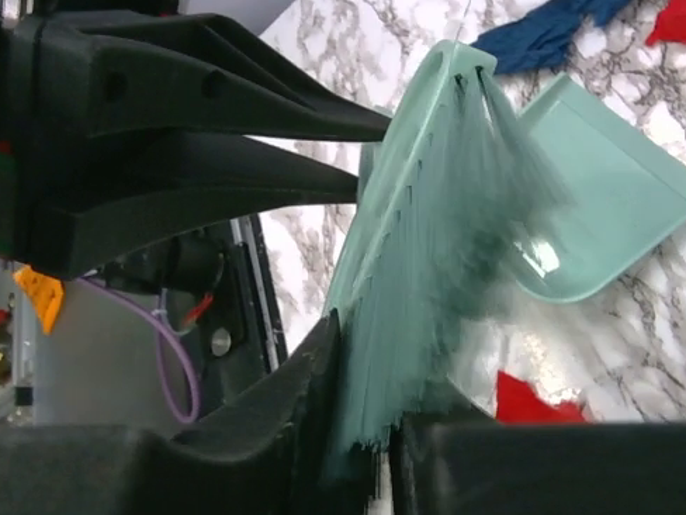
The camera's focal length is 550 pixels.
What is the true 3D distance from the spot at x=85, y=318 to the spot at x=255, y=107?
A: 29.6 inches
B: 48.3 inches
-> A
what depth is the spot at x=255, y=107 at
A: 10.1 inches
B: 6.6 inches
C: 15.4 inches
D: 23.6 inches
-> B
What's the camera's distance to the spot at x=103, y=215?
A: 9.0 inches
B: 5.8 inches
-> B
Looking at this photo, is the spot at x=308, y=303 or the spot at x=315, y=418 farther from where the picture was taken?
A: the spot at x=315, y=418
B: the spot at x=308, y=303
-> B
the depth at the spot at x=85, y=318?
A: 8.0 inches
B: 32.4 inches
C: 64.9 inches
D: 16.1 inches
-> B
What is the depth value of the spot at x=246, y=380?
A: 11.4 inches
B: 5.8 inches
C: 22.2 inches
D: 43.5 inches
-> C
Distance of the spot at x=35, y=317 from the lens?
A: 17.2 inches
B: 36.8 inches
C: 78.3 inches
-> B
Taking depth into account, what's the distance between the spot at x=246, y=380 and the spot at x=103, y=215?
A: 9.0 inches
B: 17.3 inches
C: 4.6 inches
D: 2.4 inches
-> B
